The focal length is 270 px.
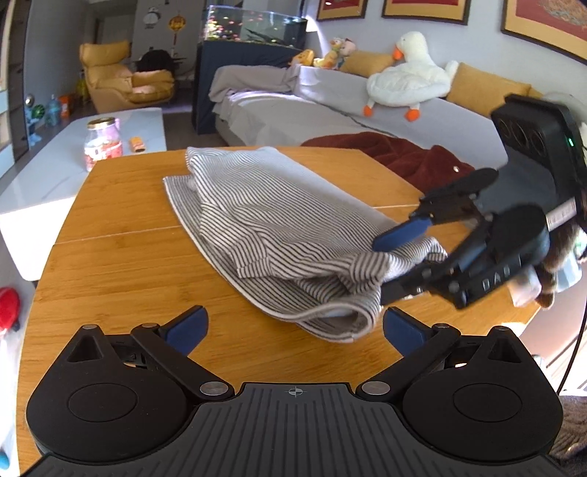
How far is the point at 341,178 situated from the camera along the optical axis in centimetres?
46.6

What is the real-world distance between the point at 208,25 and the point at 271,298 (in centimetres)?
250.5

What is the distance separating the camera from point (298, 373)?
17.2 centimetres

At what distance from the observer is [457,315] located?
0.236 meters

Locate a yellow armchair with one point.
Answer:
(121, 76)

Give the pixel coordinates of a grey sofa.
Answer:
(330,109)

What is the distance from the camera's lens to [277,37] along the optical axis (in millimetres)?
2096

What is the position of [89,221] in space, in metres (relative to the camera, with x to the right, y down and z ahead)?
(-0.246, -0.026, 0.263)

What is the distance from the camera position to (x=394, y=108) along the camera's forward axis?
1210mm

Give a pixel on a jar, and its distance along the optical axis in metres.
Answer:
[102,143], 0.567 metres

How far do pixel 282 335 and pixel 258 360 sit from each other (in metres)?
0.028

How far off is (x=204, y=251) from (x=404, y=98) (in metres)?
1.260

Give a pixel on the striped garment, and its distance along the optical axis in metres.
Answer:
(271, 219), 0.264 metres

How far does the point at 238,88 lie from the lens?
1.908 m

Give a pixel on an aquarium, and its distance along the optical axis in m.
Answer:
(253,26), 1.921 m

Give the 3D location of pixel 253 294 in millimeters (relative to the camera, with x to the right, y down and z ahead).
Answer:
(-31, 40, 208)

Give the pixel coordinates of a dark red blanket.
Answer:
(396, 154)

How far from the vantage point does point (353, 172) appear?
0.499 meters

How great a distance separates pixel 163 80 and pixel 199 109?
0.473m

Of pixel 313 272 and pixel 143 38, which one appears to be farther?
pixel 143 38

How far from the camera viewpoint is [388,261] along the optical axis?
195 mm

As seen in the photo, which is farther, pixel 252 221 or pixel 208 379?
pixel 252 221

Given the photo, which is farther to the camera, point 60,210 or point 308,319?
point 60,210
